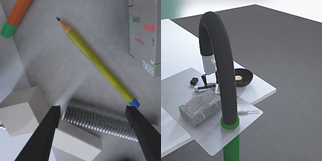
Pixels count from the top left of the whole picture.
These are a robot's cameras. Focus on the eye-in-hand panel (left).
So how far away from us is the point at (12, 82) in this picture (centimetres)? Tell me briefly.
Roughly 17.1 centimetres from the viewpoint.
Distance from camera to the block at (76, 141) minus distance to the pen at (98, 63): what is it (centimetres)? Tell me briefly.
Estimated 2.8 centimetres.
Looking at this photo, is the bolt at (105, 123) or the point at (75, 30) farther from where the picture was taken? Tell me briefly.
Probably the bolt at (105, 123).
Estimate the distance between the camera and the point at (35, 41). Measure in centimetres. Tell me briefly.
Looks like 15.0 centimetres.
what is distance of the point at (135, 15) to the camera
Measure in centimetres. Tell me briefly.
Roughly 11.8 centimetres from the viewpoint.
How far off is the point at (131, 96) from whoever took this picture (centimetres)? Tell me briefly.
The point at (131, 96) sits about 16.3 centimetres away.
